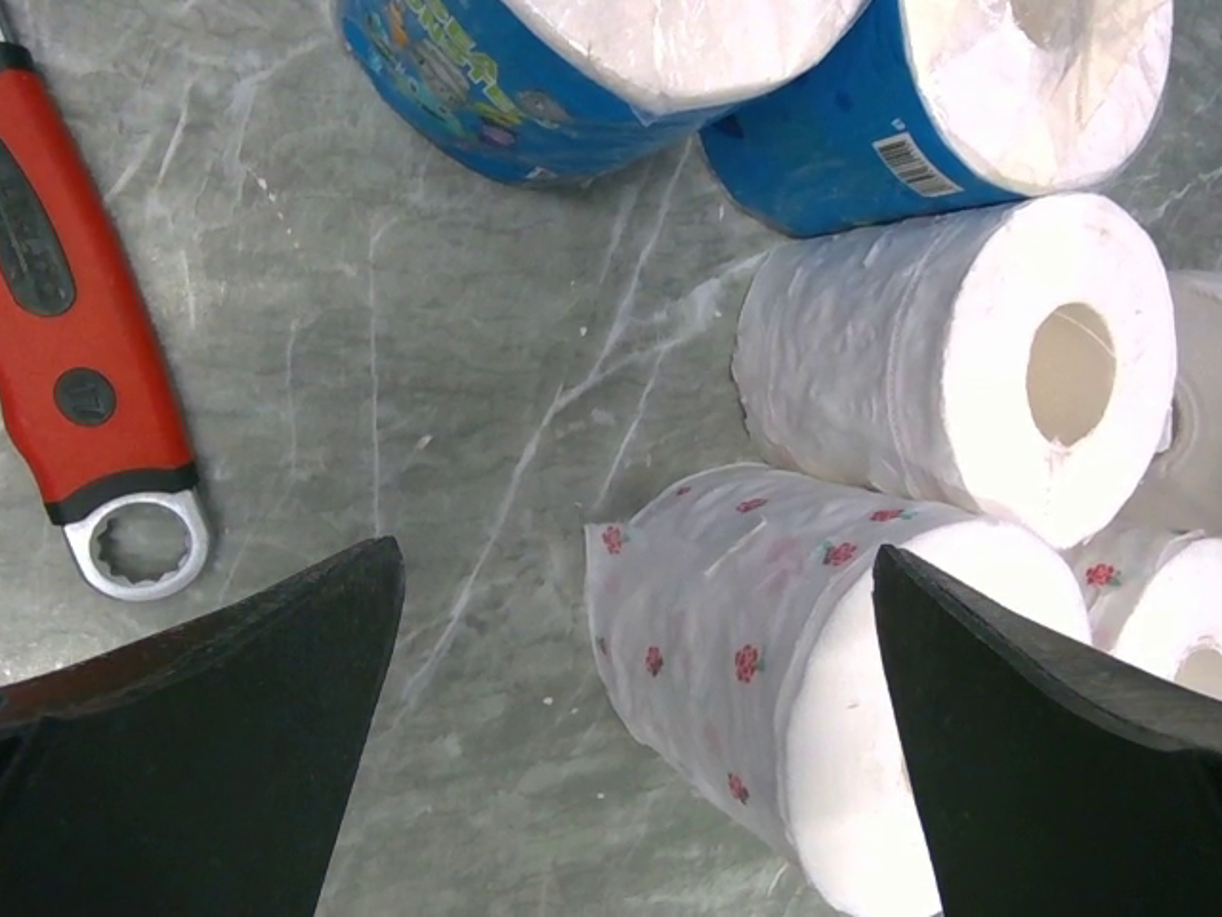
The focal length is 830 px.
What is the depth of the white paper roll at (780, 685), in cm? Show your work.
Physical size: about 9.6 cm
Edges: (715, 803), (886, 497)
Apparent size = sqrt((886 - 715)^2 + (803 - 497)^2) = 351 px
Distance = focal length * physical size / apparent size = 830 * 9.6 / 351 = 22.7 cm
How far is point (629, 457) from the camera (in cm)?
28.6
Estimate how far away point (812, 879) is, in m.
0.196
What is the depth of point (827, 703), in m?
0.190
